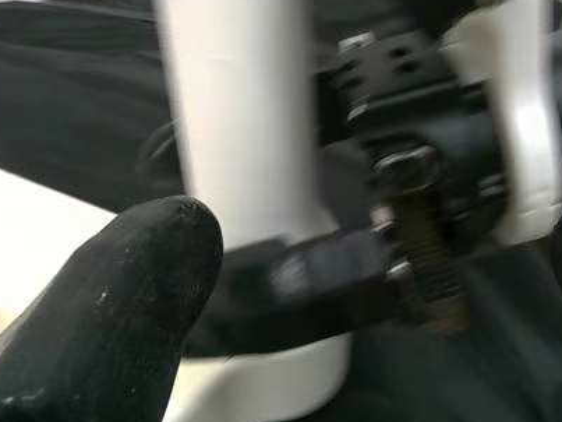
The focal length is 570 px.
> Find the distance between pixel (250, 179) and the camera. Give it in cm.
16.4
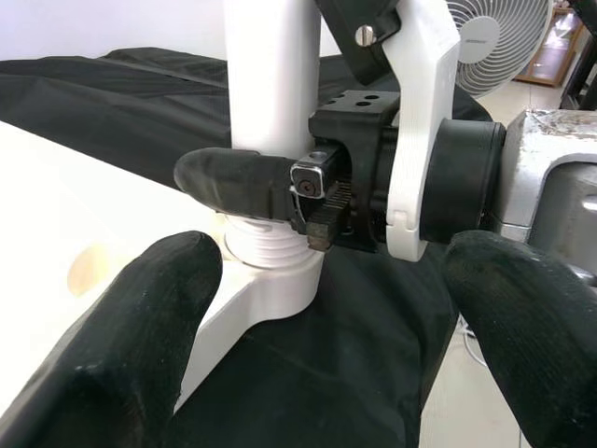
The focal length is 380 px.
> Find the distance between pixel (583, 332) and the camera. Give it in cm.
6.0
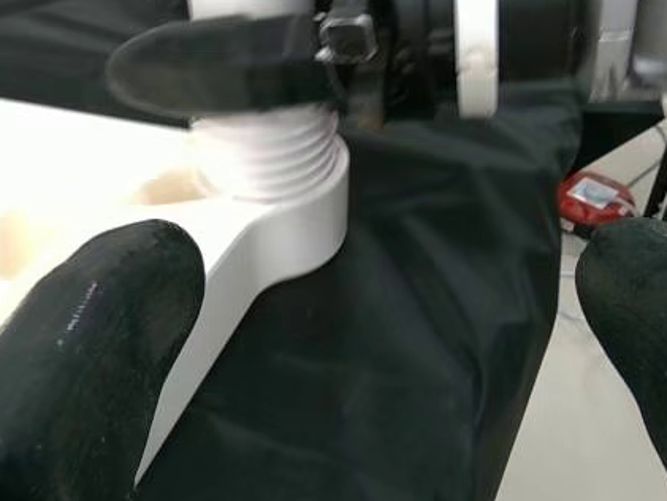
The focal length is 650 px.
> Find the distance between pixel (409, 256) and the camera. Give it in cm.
25.5
